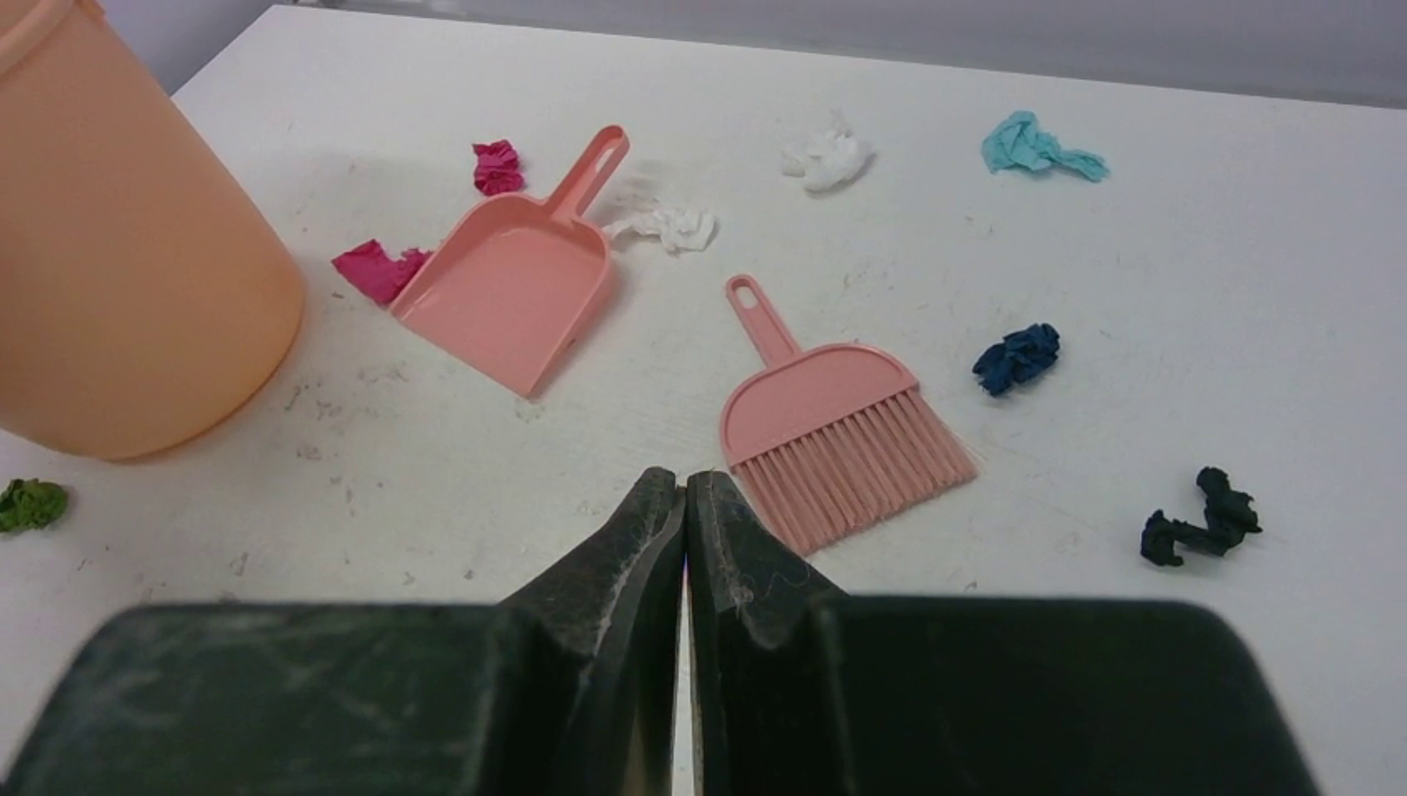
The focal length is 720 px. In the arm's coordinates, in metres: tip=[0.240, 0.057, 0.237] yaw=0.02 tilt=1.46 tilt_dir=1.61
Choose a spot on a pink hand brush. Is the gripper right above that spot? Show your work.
Pink hand brush: at (842, 451)
Spot straight below the gripper: (779, 704)
Offset right in the image ≈ 0.044 m
Offset up in the image ≈ 0.132 m
Image right, in the arm's axes = (cos(yaw), sin(yaw)) = (cos(0.02), sin(0.02)) = (1.000, 0.020)
Image up, in the arm's axes = (-sin(yaw), cos(yaw)) = (-0.020, 1.000)
Move = offset right · image right + offset up · image up = 0.044 · (1.000, 0.020) + 0.132 · (-0.020, 1.000) = (0.041, 0.133) m
Goal = tip + move = (0.240, 0.057) + (0.041, 0.133) = (0.281, 0.190) m
Distance to move = √(0.041² + 0.133²) = 0.139 m
Lined up (within 0.02 m)? 0.139 ≥ 0.02, so no
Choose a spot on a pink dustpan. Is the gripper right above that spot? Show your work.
Pink dustpan: at (505, 297)
Spot straight below the gripper: (779, 704)
Offset right in the image ≈ -0.179 m
Offset up in the image ≈ 0.279 m
Image right, in the arm's axes = (cos(yaw), sin(yaw)) = (cos(0.02), sin(0.02)) = (1.000, 0.020)
Image up, in the arm's axes = (-sin(yaw), cos(yaw)) = (-0.020, 1.000)
Move = offset right · image right + offset up · image up = -0.179 · (1.000, 0.020) + 0.279 · (-0.020, 1.000) = (-0.185, 0.275) m
Goal = tip + move = (0.240, 0.057) + (-0.185, 0.275) = (0.055, 0.332) m
Distance to move = √((-0.185)² + 0.275²) = 0.331 m
Lined up (within 0.02 m)? 0.331 ≥ 0.02, so no
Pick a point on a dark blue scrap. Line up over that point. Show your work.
Dark blue scrap: at (1022, 355)
Spot straight below the gripper: (779, 704)
Offset right in the image ≈ 0.152 m
Offset up in the image ≈ 0.179 m
Image right, in the arm's axes = (cos(yaw), sin(yaw)) = (cos(0.02), sin(0.02)) = (1.000, 0.020)
Image up, in the arm's axes = (-sin(yaw), cos(yaw)) = (-0.020, 1.000)
Move = offset right · image right + offset up · image up = 0.152 · (1.000, 0.020) + 0.179 · (-0.020, 1.000) = (0.148, 0.182) m
Goal = tip + move = (0.240, 0.057) + (0.148, 0.182) = (0.388, 0.239) m
Distance to move = √(0.148² + 0.182²) = 0.235 m
Lined up before moving (within 0.02 m)? 0.235 ≥ 0.02, so no
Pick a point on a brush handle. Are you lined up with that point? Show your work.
Brush handle: at (774, 340)
Spot straight below the gripper: (779, 704)
Offset right in the image ≈ 0.010 m
Offset up in the image ≈ 0.217 m
Image right, in the arm's axes = (cos(yaw), sin(yaw)) = (cos(0.02), sin(0.02)) = (1.000, 0.020)
Image up, in the arm's axes = (-sin(yaw), cos(yaw)) = (-0.020, 1.000)
Move = offset right · image right + offset up · image up = 0.010 · (1.000, 0.020) + 0.217 · (-0.020, 1.000) = (0.006, 0.217) m
Goal = tip + move = (0.240, 0.057) + (0.006, 0.217) = (0.246, 0.274) m
Distance to move = √(0.006² + 0.217²) = 0.217 m
Lined up (within 0.02 m)? 0.217 ≥ 0.02, so no
